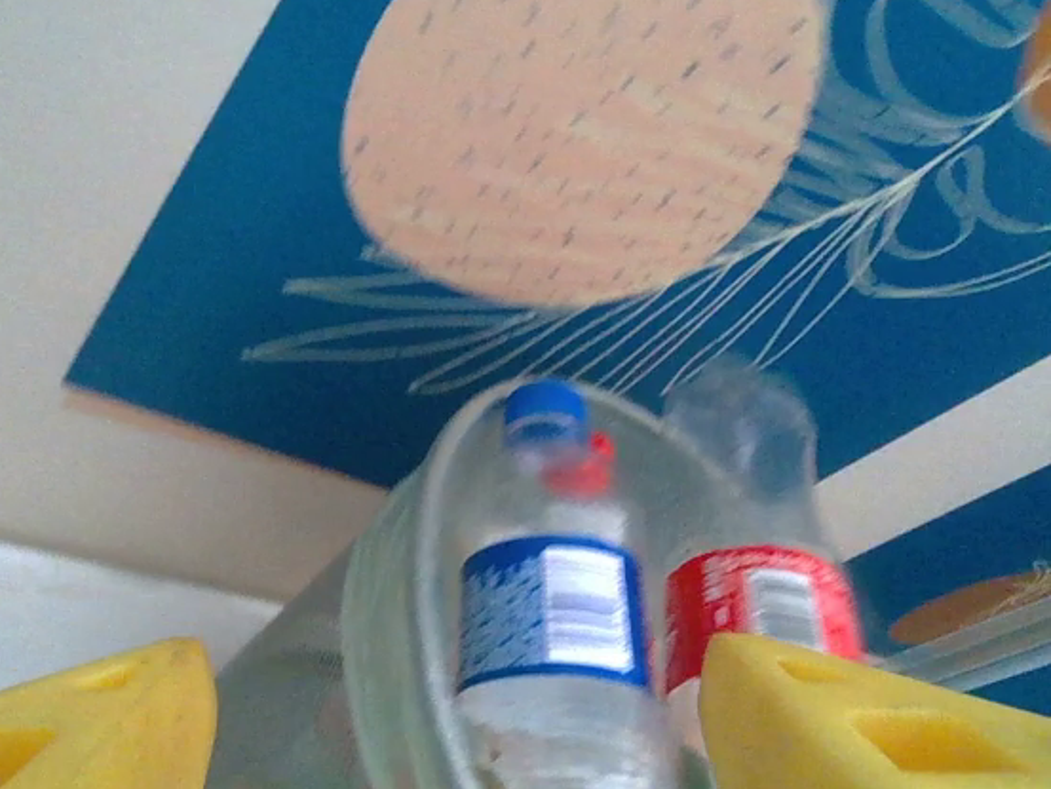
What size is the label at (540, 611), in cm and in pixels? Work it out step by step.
Physical span ≈ 5.2 cm
Opposite edges: (463, 613), (641, 610)
Span in the image = sqrt((641 - 463)^2 + (613 - 610)^2) = 178 px
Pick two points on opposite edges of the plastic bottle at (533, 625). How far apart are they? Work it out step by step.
Physical span ≈ 5.3 cm
Opposite edges: (463, 637), (643, 608)
Span in the image = sqrt((643 - 463)^2 + (637 - 608)^2) = 182 px
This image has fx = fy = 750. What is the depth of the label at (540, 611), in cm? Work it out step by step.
Depth = focal length * physical span / span in the image = 750 * 5.2 / 178 = 21.9 cm
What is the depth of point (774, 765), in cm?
7.5
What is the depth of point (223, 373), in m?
0.346
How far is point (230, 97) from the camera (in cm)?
24.7
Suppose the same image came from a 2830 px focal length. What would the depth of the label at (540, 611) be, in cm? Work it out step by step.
Depth = focal length * physical span / span in the image = 2830 * 5.2 / 178 = 82.7 cm
